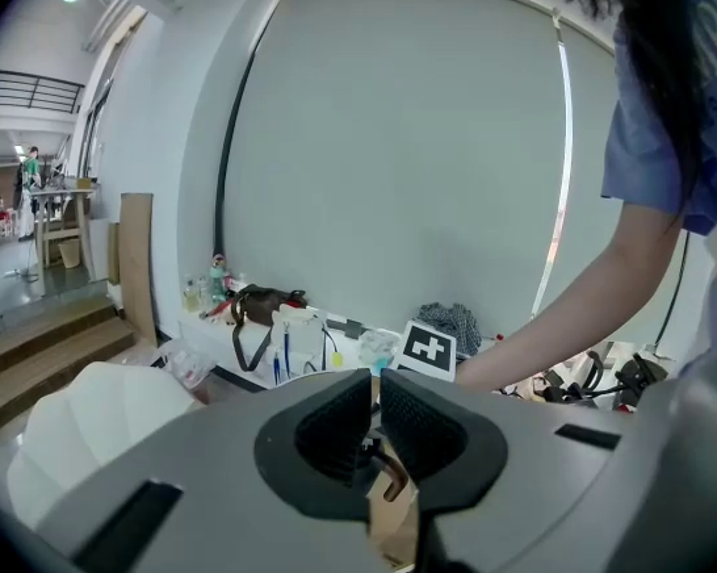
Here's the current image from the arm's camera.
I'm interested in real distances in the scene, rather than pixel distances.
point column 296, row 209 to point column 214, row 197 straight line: 52.9cm.
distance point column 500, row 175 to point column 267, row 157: 108.1cm.
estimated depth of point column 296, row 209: 87.2cm.
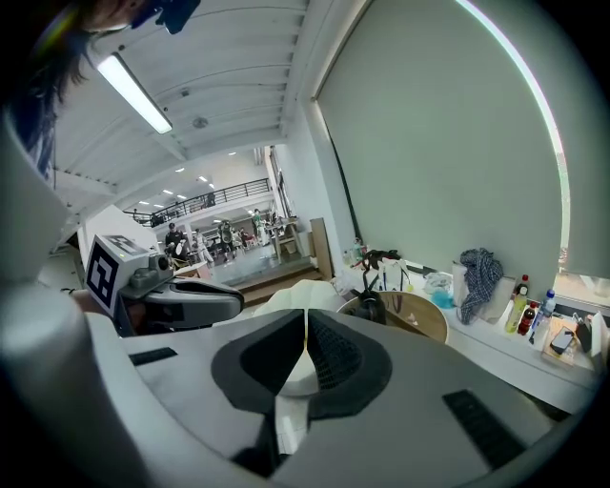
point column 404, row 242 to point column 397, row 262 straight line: 21.1cm.
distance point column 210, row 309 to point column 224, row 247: 509.3cm.
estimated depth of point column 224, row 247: 447.0cm.
